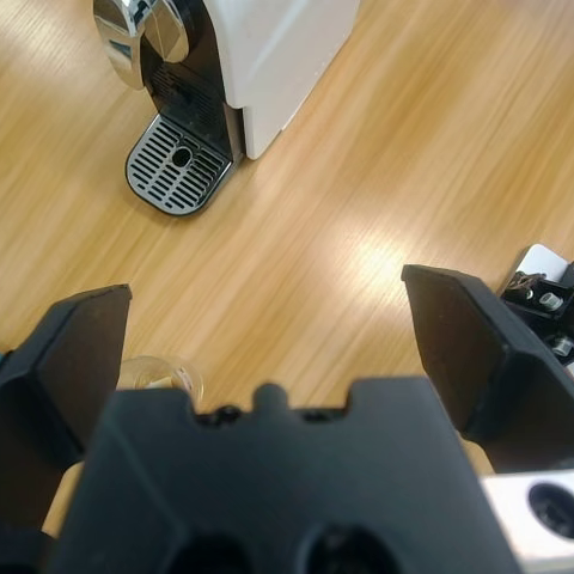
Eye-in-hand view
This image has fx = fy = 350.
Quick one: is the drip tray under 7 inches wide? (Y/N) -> Y
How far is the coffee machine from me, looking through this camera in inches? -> 8.2
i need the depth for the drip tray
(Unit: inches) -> 12.9
